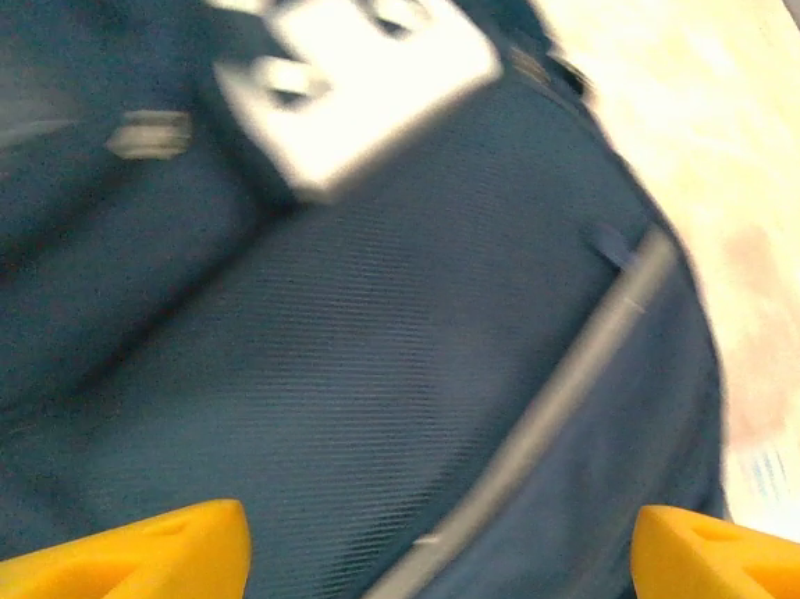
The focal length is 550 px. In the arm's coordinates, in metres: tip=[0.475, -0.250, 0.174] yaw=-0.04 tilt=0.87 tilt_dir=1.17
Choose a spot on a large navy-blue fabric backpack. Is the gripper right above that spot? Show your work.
Large navy-blue fabric backpack: pixel (416, 382)
Spot straight below the gripper: (323, 528)
Offset right in the image ~ 0.029 m
Offset up in the image ~ 0.050 m
Image right, in the arm's axes = (cos(yaw), sin(yaw)) = (cos(-0.04), sin(-0.04)) = (0.999, -0.040)
Image up, in the arm's axes = (-sin(yaw), cos(yaw)) = (0.040, 0.999)
Move = offset right * image right + offset up * image up = 0.029 * (0.999, -0.040) + 0.050 * (0.040, 0.999) = (0.031, 0.049) m
Goal = tip + move = (0.475, -0.250) + (0.031, 0.049) = (0.506, -0.201) m
Length of the move = sqrt(0.031**2 + 0.049**2) = 0.058 m
Lined up (within 0.02 m)? 0.058 >= 0.02, so no
